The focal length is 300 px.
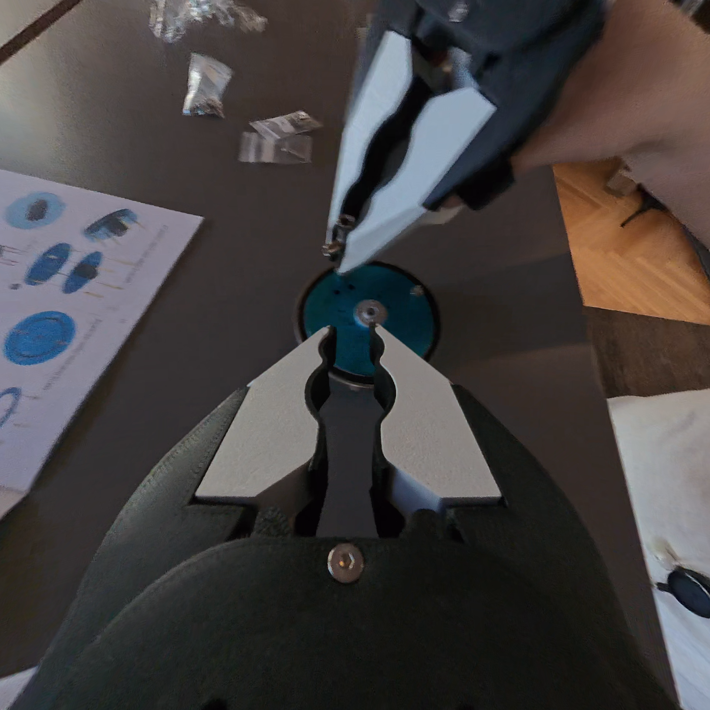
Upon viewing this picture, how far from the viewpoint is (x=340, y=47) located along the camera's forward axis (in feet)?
1.237

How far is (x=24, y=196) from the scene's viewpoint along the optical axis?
239mm

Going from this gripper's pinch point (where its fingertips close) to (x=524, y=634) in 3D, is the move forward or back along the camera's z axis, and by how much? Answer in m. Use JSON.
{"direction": "back", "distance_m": 0.110}

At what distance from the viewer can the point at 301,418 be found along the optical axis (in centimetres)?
8.4

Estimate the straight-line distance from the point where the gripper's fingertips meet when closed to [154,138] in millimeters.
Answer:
295

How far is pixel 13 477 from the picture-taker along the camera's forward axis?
15.7 cm

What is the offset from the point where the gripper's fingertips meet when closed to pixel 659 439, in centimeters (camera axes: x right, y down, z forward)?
(30.4, 9.8, 14.3)

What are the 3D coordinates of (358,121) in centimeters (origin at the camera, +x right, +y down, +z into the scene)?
(0.2, -11.4, 14.5)

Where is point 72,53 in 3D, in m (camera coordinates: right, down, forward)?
(-0.310, -0.331, 0.327)

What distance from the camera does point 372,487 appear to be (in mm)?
170

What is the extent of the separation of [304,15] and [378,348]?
0.545 m

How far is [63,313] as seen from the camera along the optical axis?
19.9 cm

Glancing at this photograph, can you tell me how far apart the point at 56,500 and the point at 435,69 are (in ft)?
0.928

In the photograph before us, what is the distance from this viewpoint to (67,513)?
15.4cm

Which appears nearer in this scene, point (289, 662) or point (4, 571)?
point (289, 662)

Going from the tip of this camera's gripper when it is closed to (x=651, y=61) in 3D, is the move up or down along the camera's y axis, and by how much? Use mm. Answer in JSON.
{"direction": "up", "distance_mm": 106}

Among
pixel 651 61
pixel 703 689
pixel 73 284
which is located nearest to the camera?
pixel 651 61

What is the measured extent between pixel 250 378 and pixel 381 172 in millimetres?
143

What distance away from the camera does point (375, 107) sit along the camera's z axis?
0.139 m

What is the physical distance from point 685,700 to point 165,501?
0.496 m

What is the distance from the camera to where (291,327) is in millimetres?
209

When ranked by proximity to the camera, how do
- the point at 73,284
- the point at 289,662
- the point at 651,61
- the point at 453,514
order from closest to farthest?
the point at 289,662, the point at 453,514, the point at 651,61, the point at 73,284

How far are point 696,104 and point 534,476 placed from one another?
19.0 centimetres

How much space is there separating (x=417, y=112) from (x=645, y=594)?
27.1 centimetres

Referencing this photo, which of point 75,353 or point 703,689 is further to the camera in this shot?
point 703,689

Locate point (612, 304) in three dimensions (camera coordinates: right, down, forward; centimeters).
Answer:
(150.6, -29.5, 174.0)

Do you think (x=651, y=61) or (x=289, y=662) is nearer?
(x=289, y=662)
